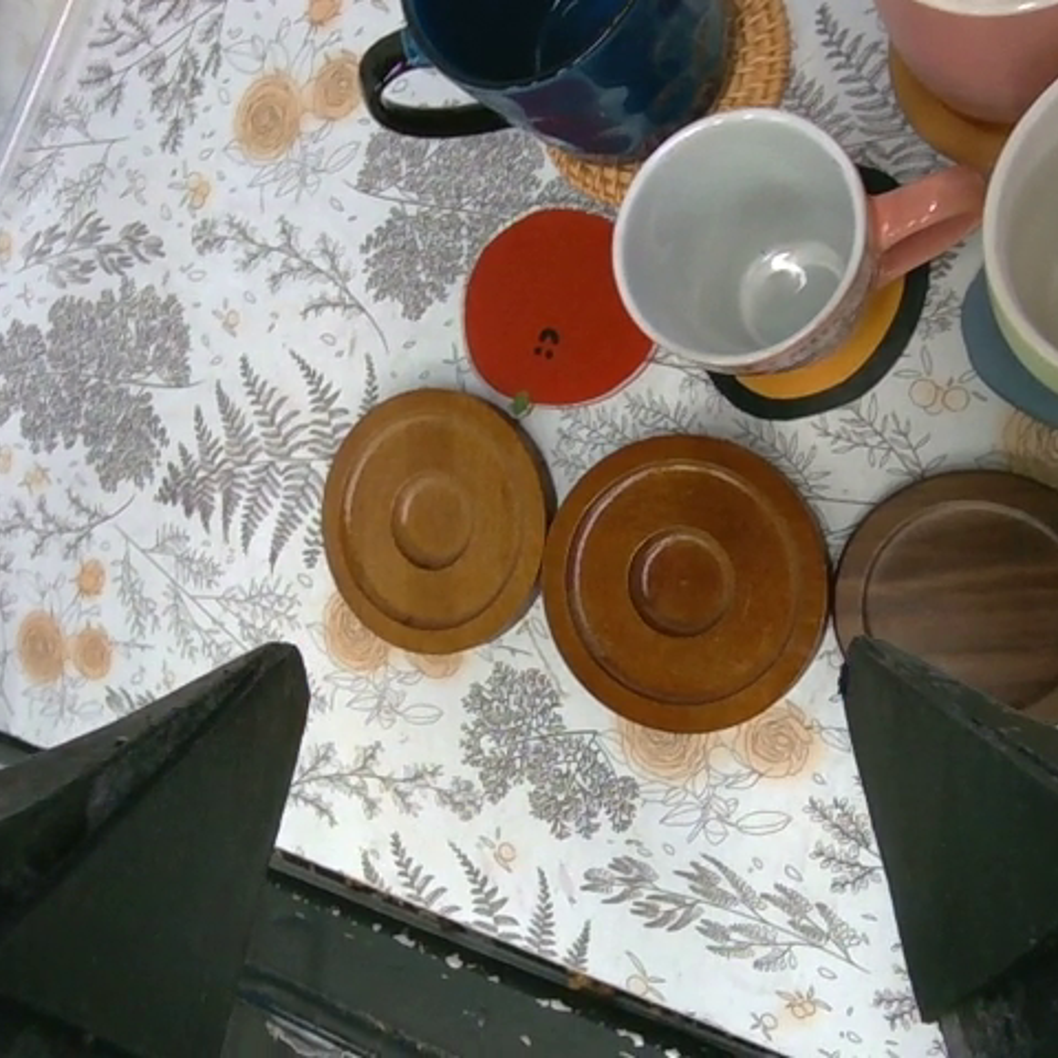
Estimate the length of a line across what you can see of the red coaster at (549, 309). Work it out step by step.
Real size ≈ 7.9 cm
Edge pixels: (517, 220), (577, 405)
Size in the image = √((577 − 517)² + (405 − 220)²) = 194 px
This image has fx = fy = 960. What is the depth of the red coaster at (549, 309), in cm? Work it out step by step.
Depth = focal length × real size ÷ size in the image = 960 × 7.9 ÷ 194 = 39.1 cm
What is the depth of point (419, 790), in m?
0.41
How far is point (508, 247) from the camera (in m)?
0.38
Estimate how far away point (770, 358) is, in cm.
25.4
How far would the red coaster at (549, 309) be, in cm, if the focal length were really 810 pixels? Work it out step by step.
Depth = focal length × real size ÷ size in the image = 810 × 7.9 ÷ 194 = 33.0 cm
